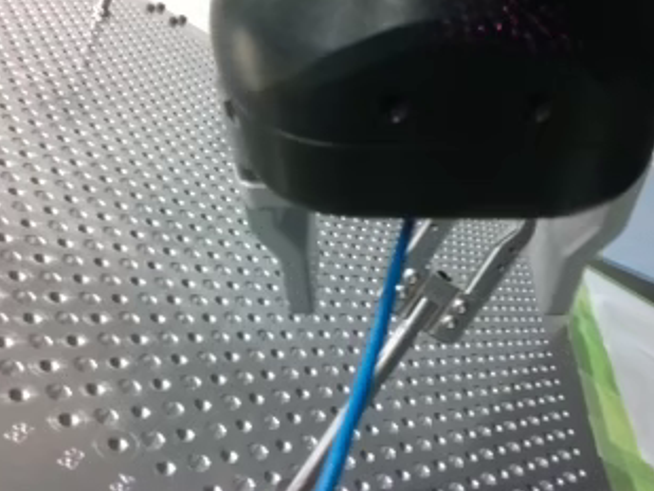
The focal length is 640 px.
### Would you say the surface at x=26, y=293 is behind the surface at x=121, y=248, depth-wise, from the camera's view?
No

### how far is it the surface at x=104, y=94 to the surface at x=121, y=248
The distance from the surface at x=104, y=94 to the surface at x=121, y=248 is 20.6 cm.

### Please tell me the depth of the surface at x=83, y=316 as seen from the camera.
The scene depth at the surface at x=83, y=316 is 30.0 cm.

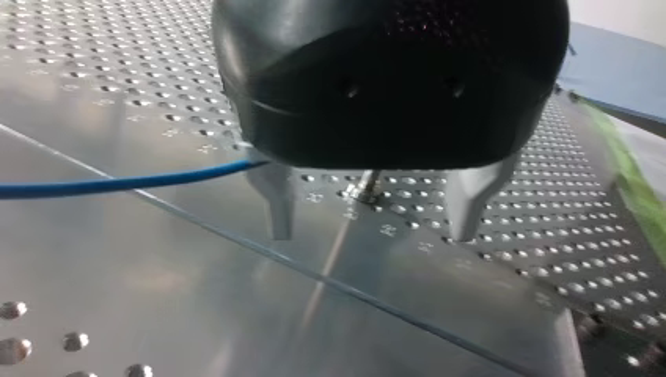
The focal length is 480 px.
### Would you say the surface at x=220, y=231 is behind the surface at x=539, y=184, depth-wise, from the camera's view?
No

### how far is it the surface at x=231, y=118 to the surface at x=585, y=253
The distance from the surface at x=231, y=118 to the surface at x=585, y=253 is 22.3 cm.

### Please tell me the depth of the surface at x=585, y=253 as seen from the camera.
The scene depth at the surface at x=585, y=253 is 28.3 cm.

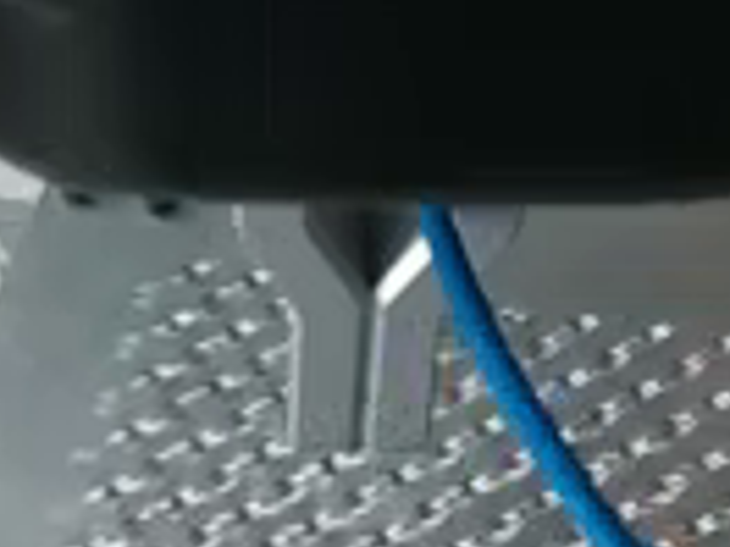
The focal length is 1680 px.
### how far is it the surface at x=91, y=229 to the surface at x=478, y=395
The distance from the surface at x=91, y=229 to the surface at x=478, y=395 is 14.0 cm.

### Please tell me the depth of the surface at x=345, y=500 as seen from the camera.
The scene depth at the surface at x=345, y=500 is 46.8 cm.

